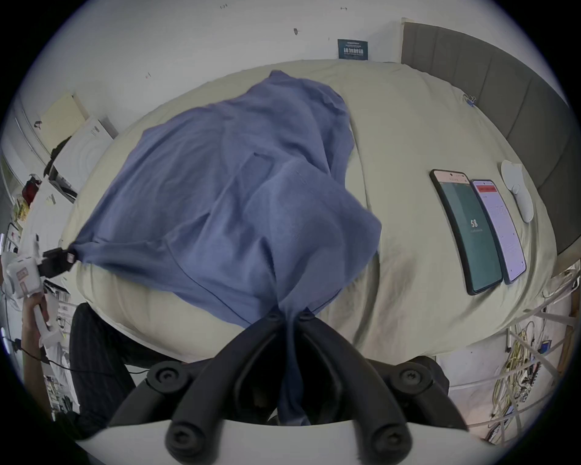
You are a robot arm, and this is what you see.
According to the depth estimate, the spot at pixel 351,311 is 12.8 centimetres from the camera.
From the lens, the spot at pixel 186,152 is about 25.3 centimetres away.
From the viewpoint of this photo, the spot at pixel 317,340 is 6.7 centimetres away.
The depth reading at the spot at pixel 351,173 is 18.5 centimetres.
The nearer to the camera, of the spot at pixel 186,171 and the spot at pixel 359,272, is the spot at pixel 359,272.
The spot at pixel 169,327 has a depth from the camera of 14.0 centimetres.
